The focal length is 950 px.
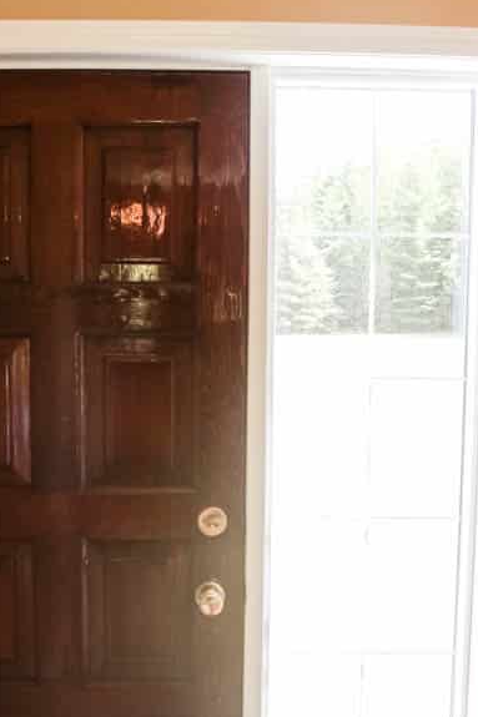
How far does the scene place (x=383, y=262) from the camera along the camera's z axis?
2.27 meters

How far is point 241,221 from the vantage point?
2169mm

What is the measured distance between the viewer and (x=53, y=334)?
7.06 feet

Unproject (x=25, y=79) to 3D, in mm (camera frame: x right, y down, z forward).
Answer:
(-472, -615, 2135)

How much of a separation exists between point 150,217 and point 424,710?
1364 millimetres

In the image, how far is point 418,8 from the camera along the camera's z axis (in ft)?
6.86

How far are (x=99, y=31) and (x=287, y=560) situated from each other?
1262 mm

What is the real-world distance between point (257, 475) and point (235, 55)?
3.03ft

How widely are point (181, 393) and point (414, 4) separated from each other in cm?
97

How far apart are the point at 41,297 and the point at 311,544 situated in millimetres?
863

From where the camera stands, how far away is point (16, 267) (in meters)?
2.15

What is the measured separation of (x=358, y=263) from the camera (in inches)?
89.3

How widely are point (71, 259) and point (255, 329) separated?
44 centimetres

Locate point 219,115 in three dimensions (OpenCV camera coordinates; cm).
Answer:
(-5, -54, 216)

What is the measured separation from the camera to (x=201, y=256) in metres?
2.16

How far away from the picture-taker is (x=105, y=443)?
85.9 inches

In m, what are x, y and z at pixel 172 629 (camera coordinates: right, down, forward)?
(-0.16, 0.64, 2.21)

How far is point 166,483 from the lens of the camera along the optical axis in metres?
2.19
